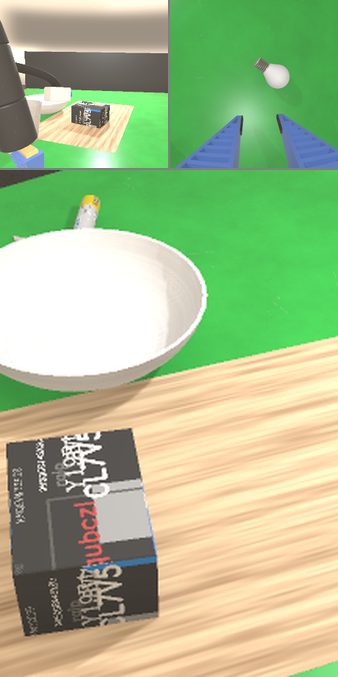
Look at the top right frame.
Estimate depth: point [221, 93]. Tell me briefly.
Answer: Somewhere near 14.7 cm.
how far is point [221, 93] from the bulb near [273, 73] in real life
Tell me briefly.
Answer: Straight line: 6.1 cm.
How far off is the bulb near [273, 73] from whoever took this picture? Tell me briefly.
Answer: Maybe 13.0 cm.
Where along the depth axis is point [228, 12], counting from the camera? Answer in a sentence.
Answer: That's 13.7 cm.
